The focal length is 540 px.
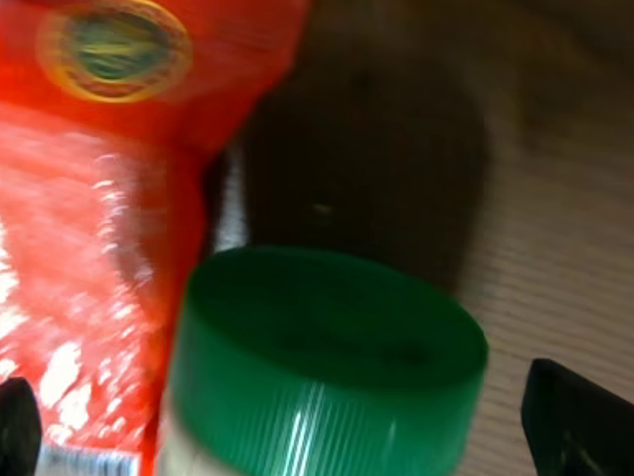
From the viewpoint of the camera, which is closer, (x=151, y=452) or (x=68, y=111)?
(x=68, y=111)

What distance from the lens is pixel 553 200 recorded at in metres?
0.145

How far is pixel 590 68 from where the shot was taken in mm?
134

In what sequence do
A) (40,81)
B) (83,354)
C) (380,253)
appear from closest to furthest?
(40,81), (83,354), (380,253)

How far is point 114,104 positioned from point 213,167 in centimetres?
4.2

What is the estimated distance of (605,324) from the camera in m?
0.155

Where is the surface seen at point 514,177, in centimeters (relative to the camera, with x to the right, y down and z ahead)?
(5.1, -1.6, 14.3)

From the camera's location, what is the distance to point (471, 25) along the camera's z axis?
0.432ft

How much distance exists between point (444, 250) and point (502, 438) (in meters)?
0.063

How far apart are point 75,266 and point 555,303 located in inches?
4.96

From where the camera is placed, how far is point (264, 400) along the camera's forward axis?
0.309 feet

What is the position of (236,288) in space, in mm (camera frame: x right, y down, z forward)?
(-17, 11, 114)

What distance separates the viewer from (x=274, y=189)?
14.5 cm

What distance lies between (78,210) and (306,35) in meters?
0.070

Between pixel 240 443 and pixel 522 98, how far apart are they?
4.12 inches

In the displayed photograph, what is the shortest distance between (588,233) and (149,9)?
12.3cm

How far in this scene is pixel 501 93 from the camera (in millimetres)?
137

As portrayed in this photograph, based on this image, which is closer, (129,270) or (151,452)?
(129,270)

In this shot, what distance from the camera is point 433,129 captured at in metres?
0.140

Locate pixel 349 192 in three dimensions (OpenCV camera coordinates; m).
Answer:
(0.008, -0.012, 0.145)

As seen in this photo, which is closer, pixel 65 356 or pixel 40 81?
pixel 40 81

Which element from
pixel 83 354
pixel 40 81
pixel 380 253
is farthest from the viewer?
pixel 380 253

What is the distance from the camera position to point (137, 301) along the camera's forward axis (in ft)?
0.404
